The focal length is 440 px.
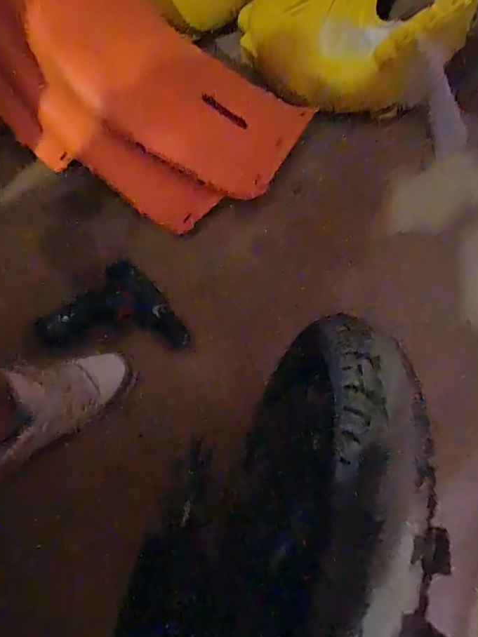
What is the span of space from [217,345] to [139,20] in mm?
547

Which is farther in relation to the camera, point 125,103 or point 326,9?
point 326,9

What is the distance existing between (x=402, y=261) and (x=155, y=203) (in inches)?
19.22

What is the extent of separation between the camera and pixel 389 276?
874 millimetres

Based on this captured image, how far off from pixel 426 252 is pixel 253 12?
0.624 m

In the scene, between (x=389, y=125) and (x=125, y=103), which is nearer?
(x=125, y=103)

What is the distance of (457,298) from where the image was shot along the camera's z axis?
0.851 m

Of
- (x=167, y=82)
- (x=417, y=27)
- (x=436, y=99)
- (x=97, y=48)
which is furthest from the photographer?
(x=436, y=99)

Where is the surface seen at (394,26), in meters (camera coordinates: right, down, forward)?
(0.279, -0.527, 0.790)

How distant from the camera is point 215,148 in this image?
80.3cm

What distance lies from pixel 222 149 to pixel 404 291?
0.442 m

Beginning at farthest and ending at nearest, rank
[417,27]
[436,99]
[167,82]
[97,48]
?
[436,99] > [417,27] > [167,82] > [97,48]

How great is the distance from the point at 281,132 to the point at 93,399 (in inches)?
21.53

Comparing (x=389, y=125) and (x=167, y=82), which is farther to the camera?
(x=389, y=125)

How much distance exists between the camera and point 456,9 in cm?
76.7

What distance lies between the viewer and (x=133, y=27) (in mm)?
535

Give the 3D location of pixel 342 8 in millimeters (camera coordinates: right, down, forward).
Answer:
(201, -607, 847)

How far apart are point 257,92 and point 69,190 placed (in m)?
0.378

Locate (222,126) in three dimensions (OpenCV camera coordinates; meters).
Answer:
(-0.031, -0.347, 0.778)

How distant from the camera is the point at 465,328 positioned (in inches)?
32.93

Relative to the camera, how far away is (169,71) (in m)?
0.661

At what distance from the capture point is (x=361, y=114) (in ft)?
2.944

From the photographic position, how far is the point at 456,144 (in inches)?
37.53
